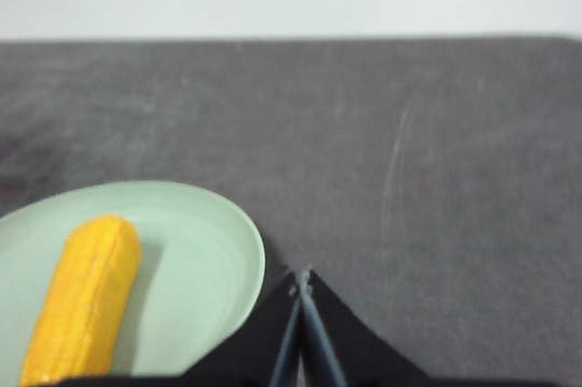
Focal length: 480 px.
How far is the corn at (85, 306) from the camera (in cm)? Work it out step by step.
Physical size ≈ 3.9 cm
Opposite edges: (46, 296), (122, 317)
Size in the image = sqrt((122 - 46)^2 + (317 - 296)^2) = 79 px
Depth = focal length * physical size / size in the image = 480 * 3.9 / 79 = 23.7 cm
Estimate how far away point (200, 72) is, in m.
0.624
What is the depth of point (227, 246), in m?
0.317
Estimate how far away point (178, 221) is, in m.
0.342
